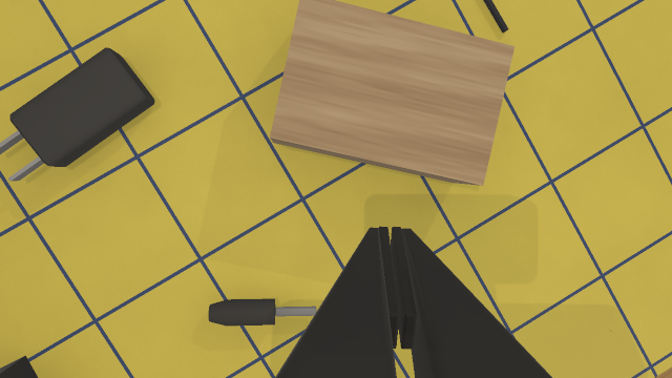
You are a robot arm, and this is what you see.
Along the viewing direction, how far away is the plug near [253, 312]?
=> 204 millimetres.
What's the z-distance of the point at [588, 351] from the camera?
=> 230 millimetres.
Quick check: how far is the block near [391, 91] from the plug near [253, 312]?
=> 106 millimetres.
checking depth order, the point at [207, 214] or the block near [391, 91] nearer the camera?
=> The block near [391, 91].
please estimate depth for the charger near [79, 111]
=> 187 millimetres.
